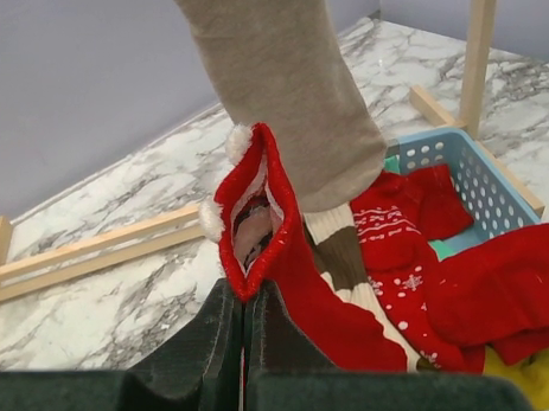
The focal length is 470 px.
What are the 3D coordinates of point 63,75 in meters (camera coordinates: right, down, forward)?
(-0.274, -0.169, 0.606)

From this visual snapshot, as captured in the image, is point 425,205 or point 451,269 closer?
point 451,269

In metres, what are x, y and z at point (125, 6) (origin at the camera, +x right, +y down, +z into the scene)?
(-0.196, -0.260, 0.618)

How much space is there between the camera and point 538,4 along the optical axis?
0.691m

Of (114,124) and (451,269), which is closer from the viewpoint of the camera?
(451,269)

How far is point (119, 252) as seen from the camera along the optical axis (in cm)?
52.6

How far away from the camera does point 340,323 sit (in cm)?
22.0

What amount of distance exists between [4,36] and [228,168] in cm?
30.6

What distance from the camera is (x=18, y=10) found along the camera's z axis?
1.776 feet

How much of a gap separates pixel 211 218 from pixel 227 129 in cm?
58.8

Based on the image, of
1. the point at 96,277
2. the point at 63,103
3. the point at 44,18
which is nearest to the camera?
the point at 96,277

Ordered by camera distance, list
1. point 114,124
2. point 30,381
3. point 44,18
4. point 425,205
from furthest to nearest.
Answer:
point 114,124 > point 44,18 > point 425,205 > point 30,381

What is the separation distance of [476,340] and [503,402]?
341mm

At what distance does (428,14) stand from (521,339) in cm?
68.5

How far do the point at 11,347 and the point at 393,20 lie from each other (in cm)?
84.3

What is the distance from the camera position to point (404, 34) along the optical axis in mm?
825

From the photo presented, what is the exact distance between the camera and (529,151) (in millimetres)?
552

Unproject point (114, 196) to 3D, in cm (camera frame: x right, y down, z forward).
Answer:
(-22.1, -1.3, 64.0)

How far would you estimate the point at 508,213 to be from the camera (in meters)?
0.404

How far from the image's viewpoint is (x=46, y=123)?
62.0cm

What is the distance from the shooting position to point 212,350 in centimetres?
8.6

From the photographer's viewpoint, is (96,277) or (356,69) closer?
(96,277)

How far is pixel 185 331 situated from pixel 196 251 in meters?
0.440
